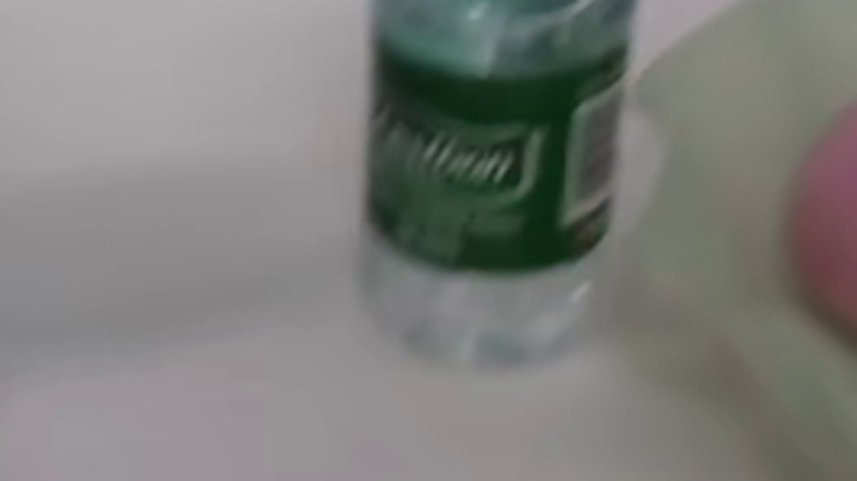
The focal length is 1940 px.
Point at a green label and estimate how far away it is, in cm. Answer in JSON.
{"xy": [489, 168], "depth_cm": 43.0}
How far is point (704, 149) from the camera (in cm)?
46.5
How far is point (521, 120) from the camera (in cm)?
42.2
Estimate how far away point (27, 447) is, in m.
0.44
